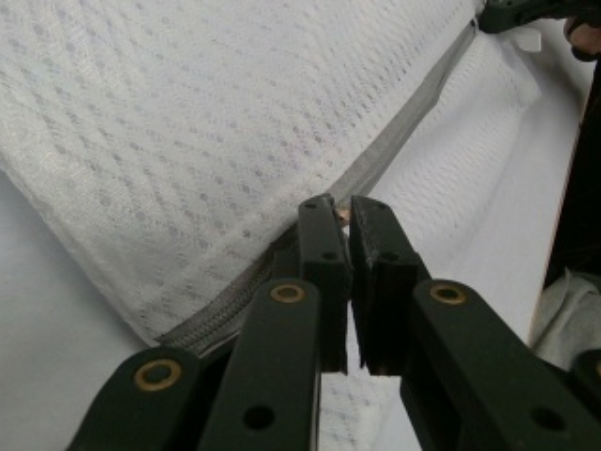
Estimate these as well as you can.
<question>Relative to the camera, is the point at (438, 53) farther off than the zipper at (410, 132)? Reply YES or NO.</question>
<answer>YES</answer>
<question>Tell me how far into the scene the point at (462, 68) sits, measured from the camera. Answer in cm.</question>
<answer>Approx. 22.8 cm</answer>
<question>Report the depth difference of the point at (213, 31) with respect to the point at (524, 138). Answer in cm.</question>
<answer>Approx. -13.9 cm</answer>
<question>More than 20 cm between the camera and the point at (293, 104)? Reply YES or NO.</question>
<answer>NO</answer>
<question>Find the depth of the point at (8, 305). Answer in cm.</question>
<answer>Approx. 8.7 cm</answer>
